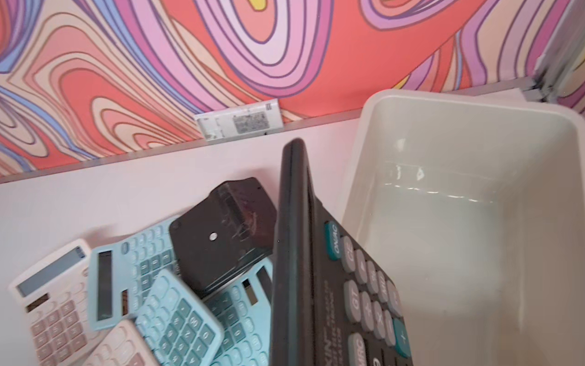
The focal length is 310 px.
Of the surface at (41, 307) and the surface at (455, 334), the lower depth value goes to the surface at (455, 334).
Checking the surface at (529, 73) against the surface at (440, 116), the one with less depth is the surface at (440, 116).
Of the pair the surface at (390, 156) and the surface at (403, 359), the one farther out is the surface at (390, 156).
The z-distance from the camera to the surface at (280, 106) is 58 centimetres.
